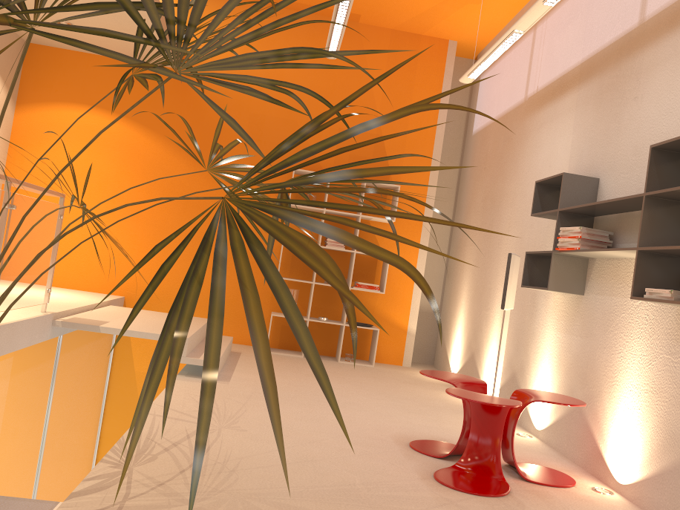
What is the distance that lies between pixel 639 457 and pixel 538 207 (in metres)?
1.96

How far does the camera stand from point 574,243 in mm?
4010

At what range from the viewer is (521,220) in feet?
18.7

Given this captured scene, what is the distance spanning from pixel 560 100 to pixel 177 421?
374cm

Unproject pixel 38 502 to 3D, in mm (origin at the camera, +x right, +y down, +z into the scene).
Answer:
(-1579, 1298, 3502)

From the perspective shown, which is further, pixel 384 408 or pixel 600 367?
pixel 384 408

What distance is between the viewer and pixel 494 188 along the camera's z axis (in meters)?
6.59

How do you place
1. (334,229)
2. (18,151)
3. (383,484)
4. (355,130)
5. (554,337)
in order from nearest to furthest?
(334,229) < (355,130) < (383,484) < (554,337) < (18,151)

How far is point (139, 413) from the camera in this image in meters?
1.12

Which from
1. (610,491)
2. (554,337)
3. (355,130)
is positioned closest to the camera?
(355,130)

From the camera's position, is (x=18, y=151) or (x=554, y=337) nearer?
(x=554, y=337)

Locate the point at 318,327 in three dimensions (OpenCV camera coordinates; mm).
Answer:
(-248, 826, 7502)

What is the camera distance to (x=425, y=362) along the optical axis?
26.6 feet

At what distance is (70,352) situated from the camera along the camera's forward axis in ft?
18.9

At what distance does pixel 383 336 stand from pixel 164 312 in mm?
2458

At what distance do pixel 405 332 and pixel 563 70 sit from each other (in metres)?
3.50

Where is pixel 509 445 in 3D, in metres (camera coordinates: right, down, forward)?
(0.96, 1.08, 3.73)

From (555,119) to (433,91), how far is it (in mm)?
2614

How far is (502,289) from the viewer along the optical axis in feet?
19.4

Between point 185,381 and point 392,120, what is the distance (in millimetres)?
3993

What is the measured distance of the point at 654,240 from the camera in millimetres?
3292

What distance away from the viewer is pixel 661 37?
382 centimetres

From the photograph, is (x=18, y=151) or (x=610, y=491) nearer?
(x=610, y=491)
